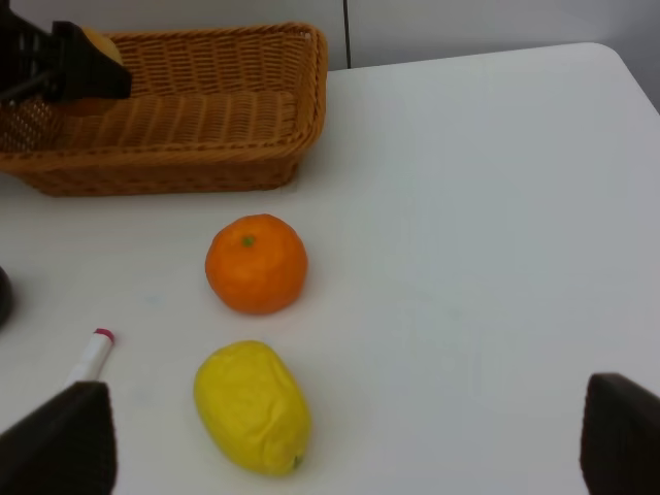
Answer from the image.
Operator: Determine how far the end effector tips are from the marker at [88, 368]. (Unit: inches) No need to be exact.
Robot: 14 inches
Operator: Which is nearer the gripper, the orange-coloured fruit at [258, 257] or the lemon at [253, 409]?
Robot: the lemon
